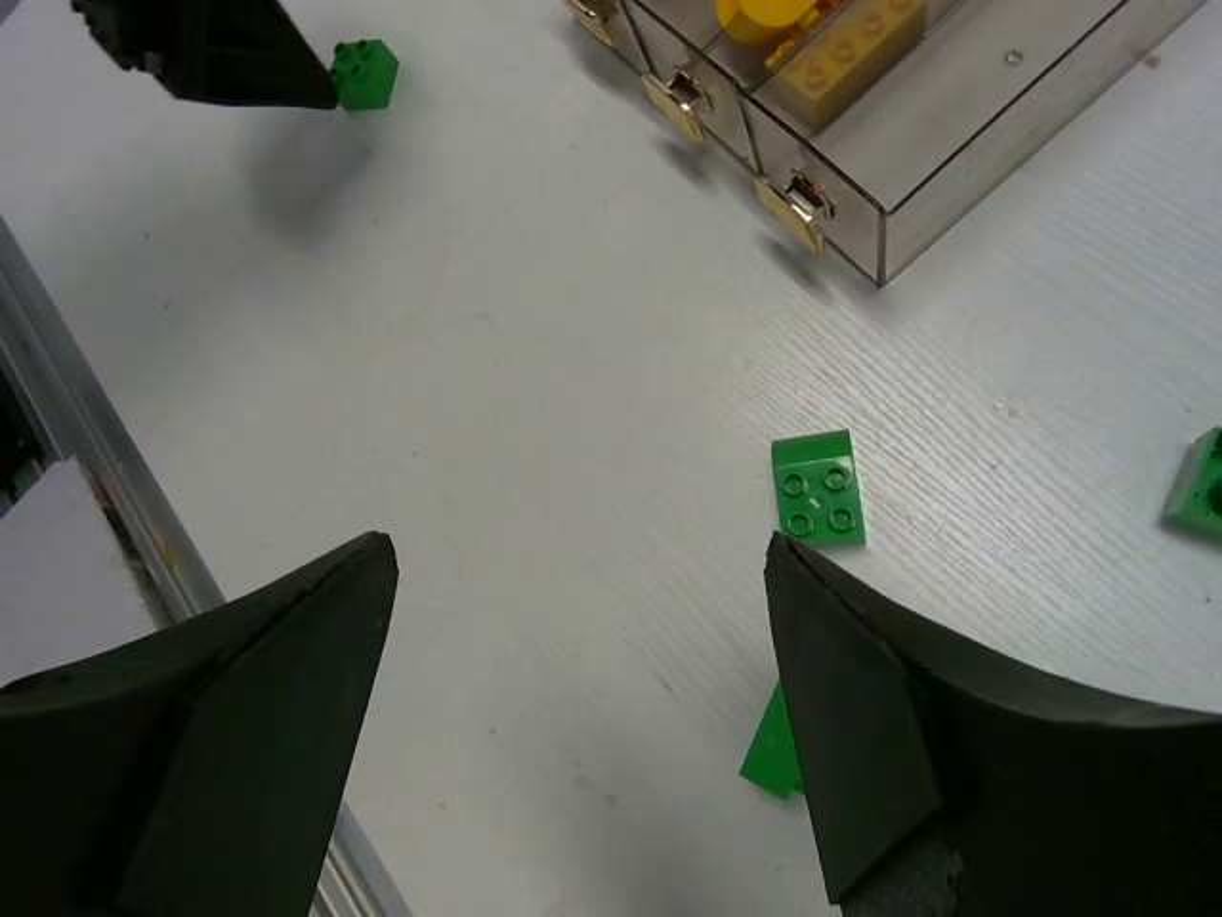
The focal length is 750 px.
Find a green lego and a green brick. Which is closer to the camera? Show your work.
Green lego: at (363, 71), depth: about 42.4 cm
Green brick: at (770, 765), depth: about 26.6 cm
Comparison: 26.6 < 42.4
Answer: green brick
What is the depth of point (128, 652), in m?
0.087
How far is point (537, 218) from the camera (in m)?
0.388
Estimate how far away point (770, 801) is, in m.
0.293
